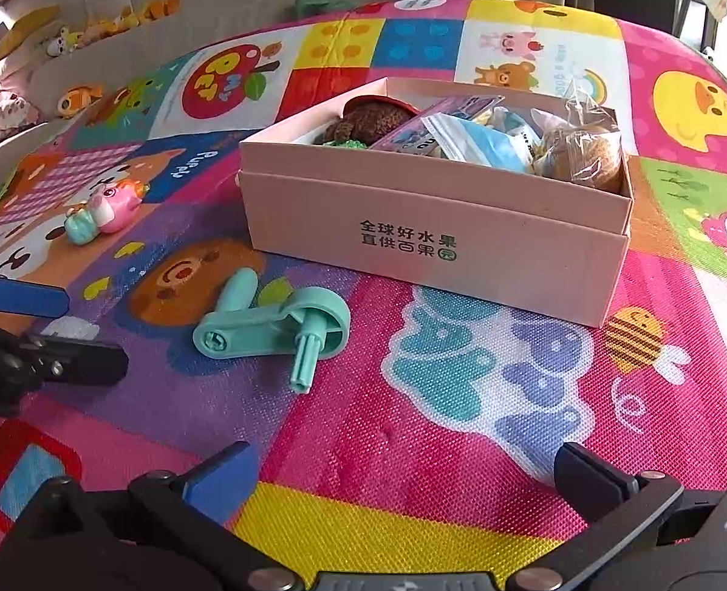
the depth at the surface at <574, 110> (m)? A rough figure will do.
Roughly 0.22 m.
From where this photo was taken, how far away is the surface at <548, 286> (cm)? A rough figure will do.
Roughly 19 cm.
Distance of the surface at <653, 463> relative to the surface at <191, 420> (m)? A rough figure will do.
Roughly 0.18 m.
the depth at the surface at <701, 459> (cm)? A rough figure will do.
Roughly 13 cm.
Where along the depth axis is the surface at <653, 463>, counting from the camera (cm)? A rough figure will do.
Roughly 14 cm.
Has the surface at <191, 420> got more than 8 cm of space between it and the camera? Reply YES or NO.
YES.
